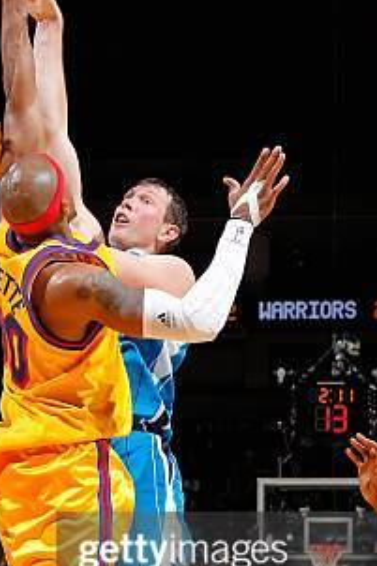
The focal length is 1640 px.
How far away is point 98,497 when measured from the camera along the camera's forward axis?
484 centimetres

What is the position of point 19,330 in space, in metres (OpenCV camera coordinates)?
(-0.51, 0.14, 4.96)

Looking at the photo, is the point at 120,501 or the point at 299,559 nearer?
the point at 120,501

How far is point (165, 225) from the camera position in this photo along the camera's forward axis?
563cm

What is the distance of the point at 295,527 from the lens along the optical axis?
1936 centimetres

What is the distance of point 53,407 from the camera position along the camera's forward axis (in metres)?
4.90

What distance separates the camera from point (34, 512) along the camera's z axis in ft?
15.9

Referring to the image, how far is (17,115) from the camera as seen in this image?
5.34m

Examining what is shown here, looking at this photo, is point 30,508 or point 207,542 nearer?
point 30,508

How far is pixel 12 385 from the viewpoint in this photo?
5028mm

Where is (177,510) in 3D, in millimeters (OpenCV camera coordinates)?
(-37, 758, 5427)

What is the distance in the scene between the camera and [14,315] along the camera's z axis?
498 cm

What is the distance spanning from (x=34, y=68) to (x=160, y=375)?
45.1 inches

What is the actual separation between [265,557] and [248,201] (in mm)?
15046

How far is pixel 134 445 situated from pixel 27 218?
92 centimetres

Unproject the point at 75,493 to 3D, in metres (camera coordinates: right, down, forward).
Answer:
(-0.33, 0.62, 4.81)

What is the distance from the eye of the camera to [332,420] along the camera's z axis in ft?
60.8

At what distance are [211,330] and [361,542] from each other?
609 inches

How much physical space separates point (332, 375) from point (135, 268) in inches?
838

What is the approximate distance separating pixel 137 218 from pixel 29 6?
2.71 ft

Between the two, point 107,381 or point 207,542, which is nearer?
point 107,381
